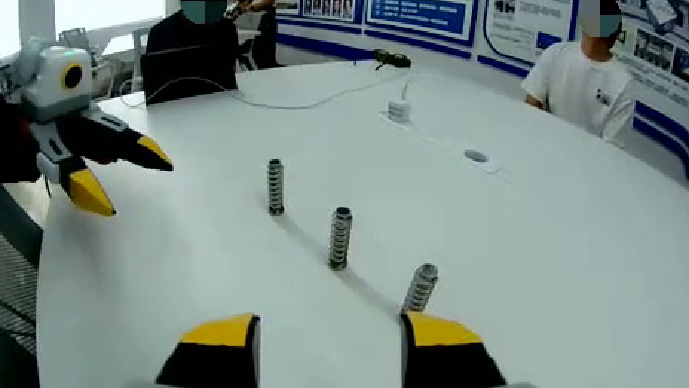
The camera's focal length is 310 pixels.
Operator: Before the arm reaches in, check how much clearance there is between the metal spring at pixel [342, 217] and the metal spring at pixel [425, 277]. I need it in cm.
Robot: Roughly 6.4 centimeters
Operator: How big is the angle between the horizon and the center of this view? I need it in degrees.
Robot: Roughly 34°
